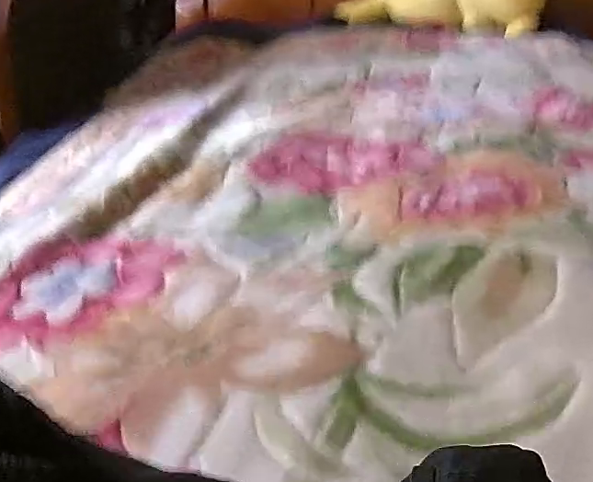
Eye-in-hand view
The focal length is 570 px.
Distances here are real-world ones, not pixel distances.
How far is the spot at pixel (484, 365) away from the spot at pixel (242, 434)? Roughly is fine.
A string stretched from the spot at pixel (484, 365) to the spot at pixel (242, 434) would measure 13 cm.
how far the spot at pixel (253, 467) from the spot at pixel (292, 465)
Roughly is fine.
The spot at pixel (253, 467) and the spot at pixel (292, 465) sit about 2 cm from each other.
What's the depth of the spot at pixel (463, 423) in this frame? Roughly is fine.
In camera coordinates, the spot at pixel (463, 423) has a depth of 25 cm.
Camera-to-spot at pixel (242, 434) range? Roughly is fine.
The range from the camera to the spot at pixel (242, 434) is 27 cm.
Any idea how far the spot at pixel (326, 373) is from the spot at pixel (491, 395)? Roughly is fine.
Taking depth into account, the spot at pixel (326, 373) and the spot at pixel (491, 395) are 9 cm apart.
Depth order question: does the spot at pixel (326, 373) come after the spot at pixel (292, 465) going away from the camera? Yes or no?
Yes
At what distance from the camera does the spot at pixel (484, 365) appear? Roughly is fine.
In this image, the depth of the spot at pixel (484, 365) is roughly 28 cm.
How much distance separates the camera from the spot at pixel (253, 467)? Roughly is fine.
In camera coordinates, the spot at pixel (253, 467) has a depth of 25 cm.
